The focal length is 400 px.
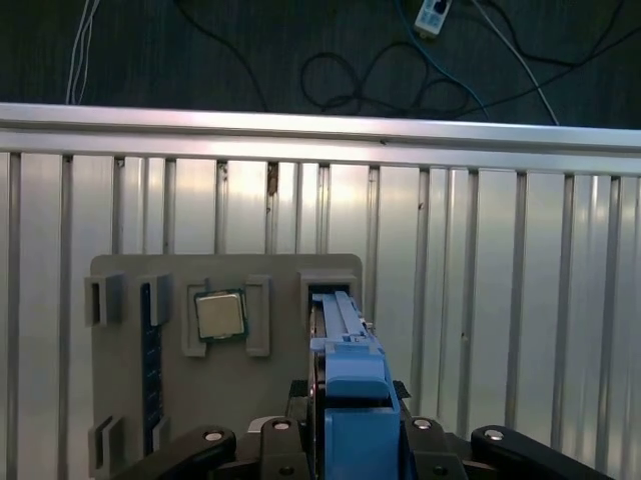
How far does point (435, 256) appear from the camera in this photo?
0.319m

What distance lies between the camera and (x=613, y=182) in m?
0.325

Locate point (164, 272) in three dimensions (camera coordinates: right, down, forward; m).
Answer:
(-0.118, 0.020, 0.302)

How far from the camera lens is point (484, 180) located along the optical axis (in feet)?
1.045

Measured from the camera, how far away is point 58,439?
30.9 centimetres

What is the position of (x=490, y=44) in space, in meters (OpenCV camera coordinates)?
(0.508, -0.598, 1.165)

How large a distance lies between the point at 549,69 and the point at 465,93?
27.1 centimetres

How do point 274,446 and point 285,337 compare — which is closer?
point 274,446

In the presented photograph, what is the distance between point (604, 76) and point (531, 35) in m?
0.257

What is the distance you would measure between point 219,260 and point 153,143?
0.106m

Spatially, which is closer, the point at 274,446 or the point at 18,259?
the point at 274,446

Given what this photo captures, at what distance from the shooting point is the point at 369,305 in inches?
12.51

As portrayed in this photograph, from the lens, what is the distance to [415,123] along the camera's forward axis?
12.36 inches

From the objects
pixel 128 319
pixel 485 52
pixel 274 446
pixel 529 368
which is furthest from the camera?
pixel 485 52

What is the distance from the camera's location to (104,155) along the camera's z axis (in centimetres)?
31.0

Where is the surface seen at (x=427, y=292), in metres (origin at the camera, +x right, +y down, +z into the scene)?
(0.087, 0.038, 0.319)

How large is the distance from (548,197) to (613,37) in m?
1.259

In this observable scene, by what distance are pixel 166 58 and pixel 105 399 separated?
1.092m

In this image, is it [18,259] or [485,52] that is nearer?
[18,259]

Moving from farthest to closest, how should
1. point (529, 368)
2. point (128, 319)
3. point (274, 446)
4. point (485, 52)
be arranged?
1. point (485, 52)
2. point (529, 368)
3. point (128, 319)
4. point (274, 446)

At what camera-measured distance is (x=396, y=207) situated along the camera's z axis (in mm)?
317

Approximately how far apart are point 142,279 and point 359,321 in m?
0.175

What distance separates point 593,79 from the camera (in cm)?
118.5
